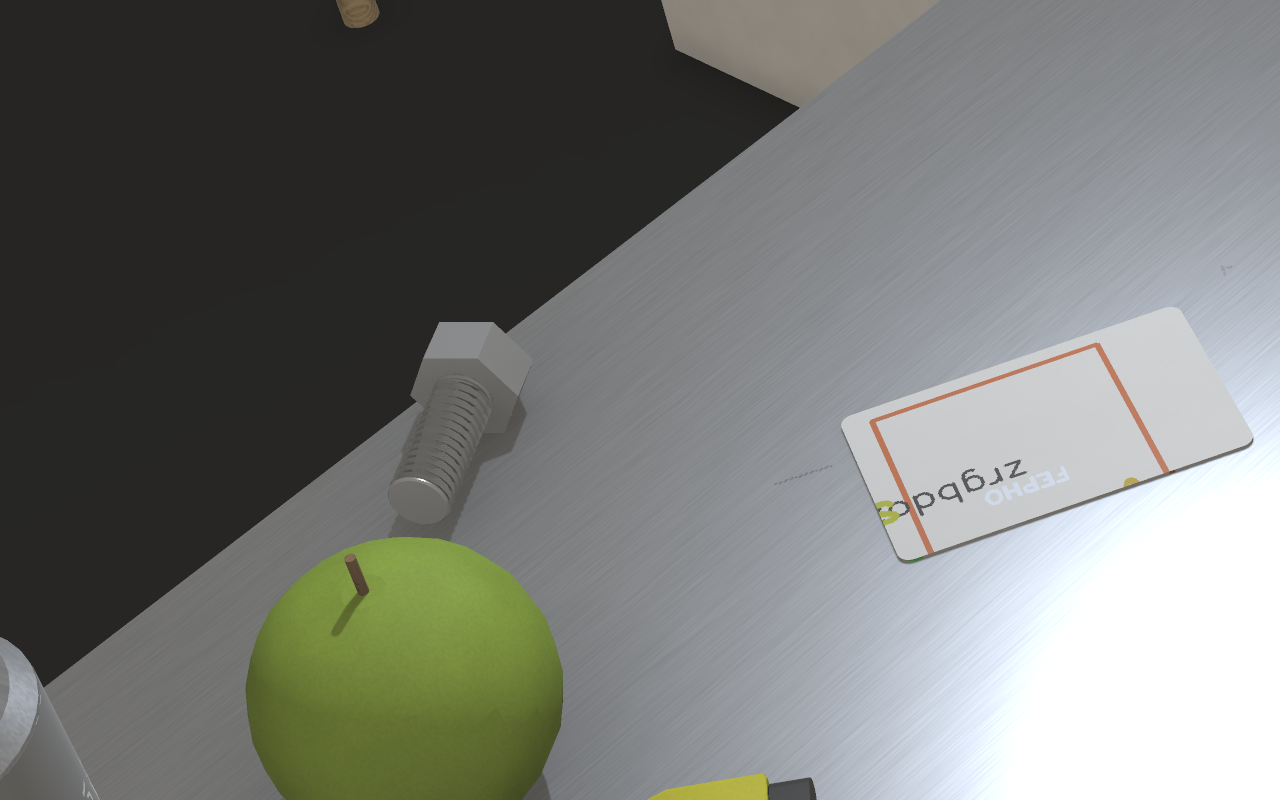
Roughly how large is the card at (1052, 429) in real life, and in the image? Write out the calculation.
Real size ~ 8.6 cm
Edge pixels: (870, 492), (1217, 373)
Size in pixels = sqrt((1217 - 870)**2 + (492 - 373)**2) = 367 px
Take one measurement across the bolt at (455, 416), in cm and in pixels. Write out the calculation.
Real size ~ 5.5 cm
Edge pixels: (413, 521), (493, 322)
Size in pixels = sqrt((493 - 413)**2 + (521 - 322)**2) = 214 px
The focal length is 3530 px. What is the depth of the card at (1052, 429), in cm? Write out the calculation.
Depth = focal length * real size / size in pixels = 3530 * 8.6 / 367 = 82.7 cm
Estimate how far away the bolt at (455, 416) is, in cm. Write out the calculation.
Depth = focal length * real size / size in pixels = 3530 * 5.5 / 214 = 90.7 cm
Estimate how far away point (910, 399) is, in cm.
84.5
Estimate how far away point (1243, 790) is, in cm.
73.2
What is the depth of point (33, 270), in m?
2.525
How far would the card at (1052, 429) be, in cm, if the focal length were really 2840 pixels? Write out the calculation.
Depth = focal length * real size / size in pixels = 2840 * 8.6 / 367 = 66.6 cm
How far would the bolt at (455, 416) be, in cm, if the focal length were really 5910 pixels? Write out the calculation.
Depth = focal length * real size / size in pixels = 5910 * 5.5 / 214 = 151.9 cm
